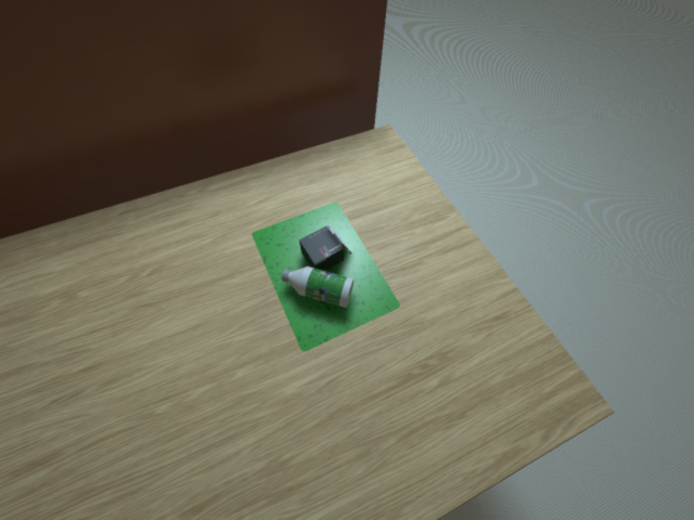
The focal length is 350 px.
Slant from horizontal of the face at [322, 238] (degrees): 0 deg
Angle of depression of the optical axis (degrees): 59 deg
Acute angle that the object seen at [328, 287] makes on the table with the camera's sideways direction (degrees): 16 deg
